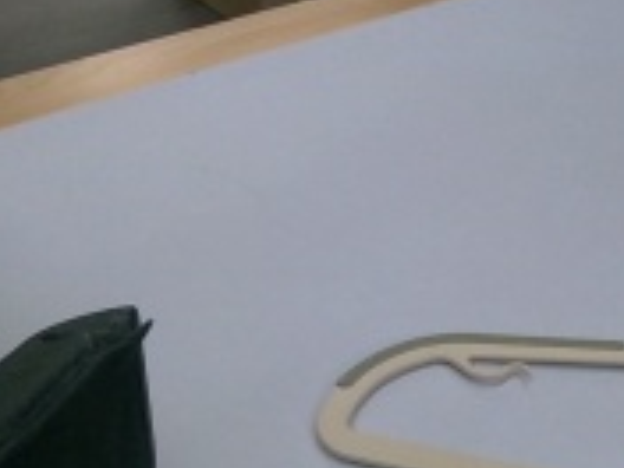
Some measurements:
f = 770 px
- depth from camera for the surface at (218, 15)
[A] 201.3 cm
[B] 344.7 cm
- [A]
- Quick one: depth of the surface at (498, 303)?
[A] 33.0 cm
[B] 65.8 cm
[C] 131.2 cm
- [A]
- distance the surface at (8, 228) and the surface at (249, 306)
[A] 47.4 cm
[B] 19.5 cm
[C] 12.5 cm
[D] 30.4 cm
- [C]
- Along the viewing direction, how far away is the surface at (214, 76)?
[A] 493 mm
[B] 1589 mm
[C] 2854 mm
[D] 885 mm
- [A]
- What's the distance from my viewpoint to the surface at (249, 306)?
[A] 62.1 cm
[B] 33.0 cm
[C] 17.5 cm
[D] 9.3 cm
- [B]
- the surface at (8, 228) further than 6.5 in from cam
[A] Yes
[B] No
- [A]
